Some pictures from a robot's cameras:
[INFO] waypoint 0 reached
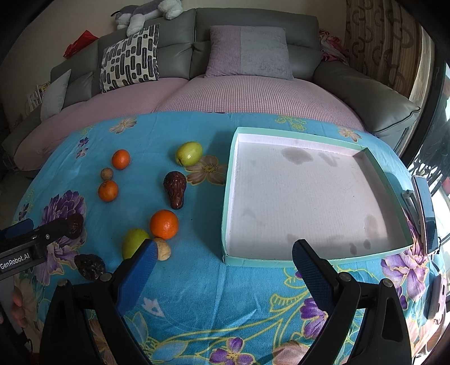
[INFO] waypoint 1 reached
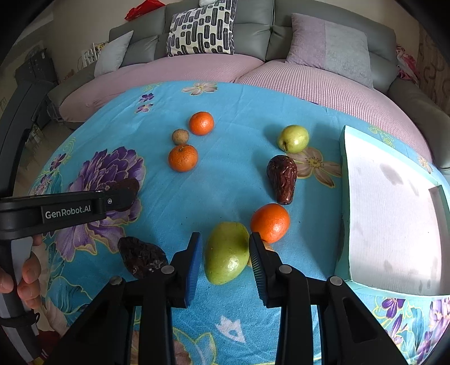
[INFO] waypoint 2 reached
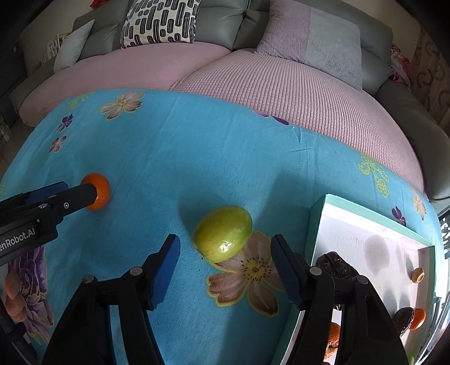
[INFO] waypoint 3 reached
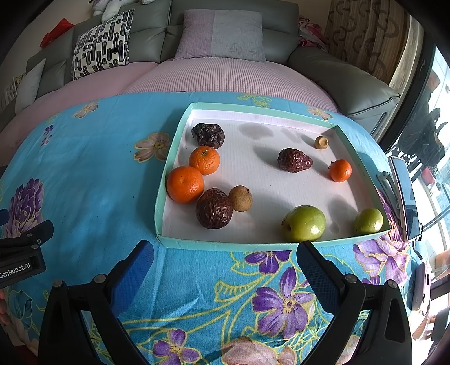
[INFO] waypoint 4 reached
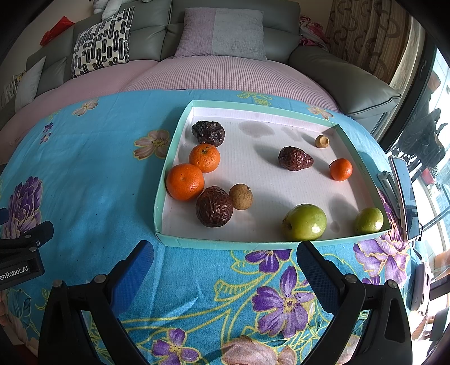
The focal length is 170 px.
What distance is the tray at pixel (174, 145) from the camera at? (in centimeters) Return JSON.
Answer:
{"estimate_cm": 20.7}
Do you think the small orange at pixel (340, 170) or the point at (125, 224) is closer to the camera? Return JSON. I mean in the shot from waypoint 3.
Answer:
{"estimate": "point at (125, 224)"}
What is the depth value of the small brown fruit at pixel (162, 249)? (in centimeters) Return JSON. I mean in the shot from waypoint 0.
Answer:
{"estimate_cm": 16.8}
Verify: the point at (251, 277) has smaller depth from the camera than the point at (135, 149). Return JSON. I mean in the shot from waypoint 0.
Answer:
{"estimate": true}
